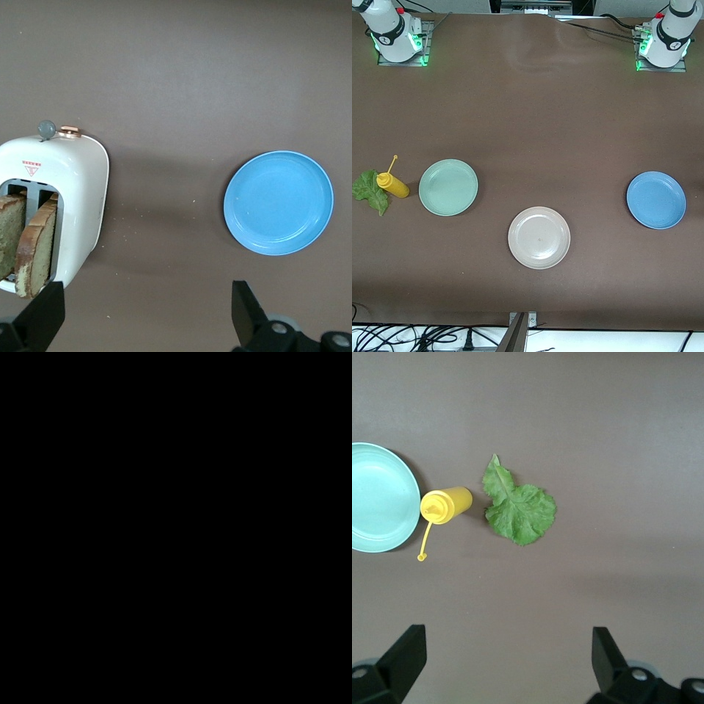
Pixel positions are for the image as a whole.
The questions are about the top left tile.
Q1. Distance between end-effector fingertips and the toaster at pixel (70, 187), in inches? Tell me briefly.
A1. Looks like 9.4in.

